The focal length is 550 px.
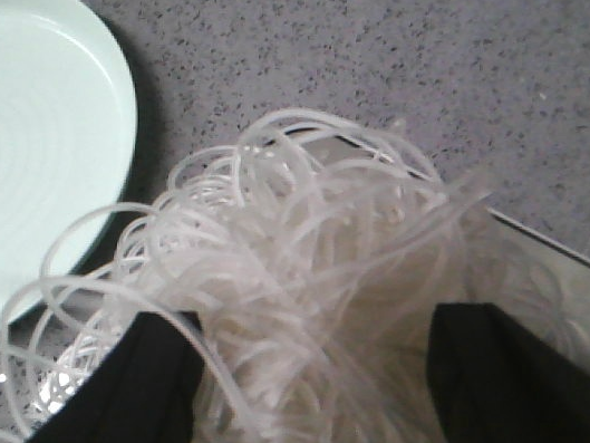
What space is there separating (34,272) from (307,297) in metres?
0.135

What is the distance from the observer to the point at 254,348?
0.405 ft

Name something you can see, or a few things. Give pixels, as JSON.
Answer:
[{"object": "strands", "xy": [308, 280]}]

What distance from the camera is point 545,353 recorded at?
0.089 m

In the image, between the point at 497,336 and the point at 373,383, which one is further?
the point at 373,383

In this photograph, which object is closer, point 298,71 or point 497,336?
point 497,336

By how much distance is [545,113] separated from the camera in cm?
23.5

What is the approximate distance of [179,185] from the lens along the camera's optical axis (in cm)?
23.6

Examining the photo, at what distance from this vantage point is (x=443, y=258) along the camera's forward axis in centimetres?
14.2

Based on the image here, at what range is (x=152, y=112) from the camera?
24.9 centimetres

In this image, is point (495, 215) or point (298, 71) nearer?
point (495, 215)

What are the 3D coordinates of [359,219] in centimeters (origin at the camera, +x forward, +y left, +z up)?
(14.5, -1.7, 0.1)

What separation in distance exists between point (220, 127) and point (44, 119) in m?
0.078

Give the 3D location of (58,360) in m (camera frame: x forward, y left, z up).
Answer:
(0.216, 0.091, -0.053)

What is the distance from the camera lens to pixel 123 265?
18.6 centimetres

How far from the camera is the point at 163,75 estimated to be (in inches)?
10.04

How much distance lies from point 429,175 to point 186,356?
0.491 ft

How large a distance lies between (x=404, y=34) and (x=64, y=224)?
17.2 centimetres
